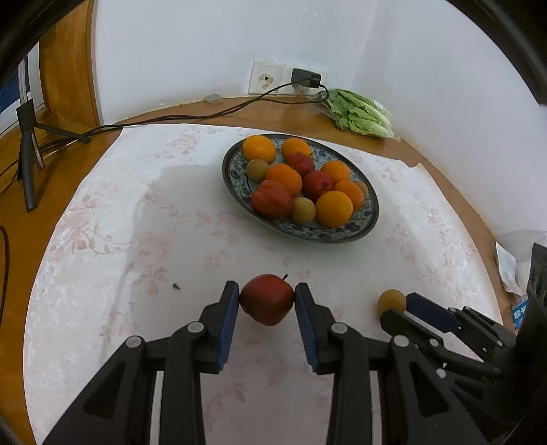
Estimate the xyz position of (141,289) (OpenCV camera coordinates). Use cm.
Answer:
(-8.8, 3.9, 12.6)

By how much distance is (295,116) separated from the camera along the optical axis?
0.38 m

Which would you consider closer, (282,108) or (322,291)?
(322,291)

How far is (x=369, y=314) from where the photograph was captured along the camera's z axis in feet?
0.49

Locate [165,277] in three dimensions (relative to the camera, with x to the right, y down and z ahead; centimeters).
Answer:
(-7.1, 3.2, 13.6)

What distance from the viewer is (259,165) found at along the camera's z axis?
198 mm

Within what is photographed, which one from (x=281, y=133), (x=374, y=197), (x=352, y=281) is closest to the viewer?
(x=352, y=281)

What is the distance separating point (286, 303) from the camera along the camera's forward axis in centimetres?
11.0

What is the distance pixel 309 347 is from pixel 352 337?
0.061 ft

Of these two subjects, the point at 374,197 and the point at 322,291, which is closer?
the point at 322,291

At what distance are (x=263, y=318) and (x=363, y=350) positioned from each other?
0.202 ft

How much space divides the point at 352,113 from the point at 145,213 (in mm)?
457

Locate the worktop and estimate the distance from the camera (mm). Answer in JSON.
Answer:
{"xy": [308, 116], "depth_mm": 397}

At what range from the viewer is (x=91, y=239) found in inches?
5.35

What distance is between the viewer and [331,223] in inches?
6.88

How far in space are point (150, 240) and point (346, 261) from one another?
16.7 cm

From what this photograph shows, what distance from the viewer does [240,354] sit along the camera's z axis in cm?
11.7

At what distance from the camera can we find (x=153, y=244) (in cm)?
15.0
